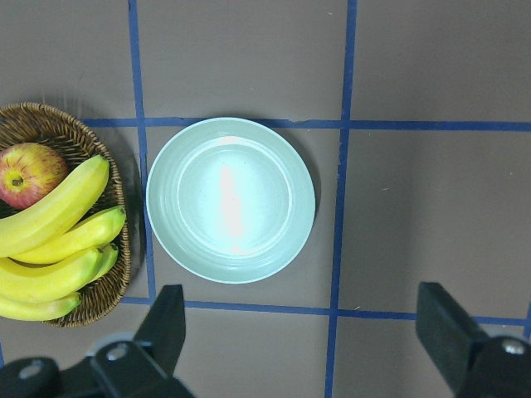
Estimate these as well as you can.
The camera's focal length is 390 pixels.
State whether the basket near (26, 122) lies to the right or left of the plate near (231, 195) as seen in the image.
left

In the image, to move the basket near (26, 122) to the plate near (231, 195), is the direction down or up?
down

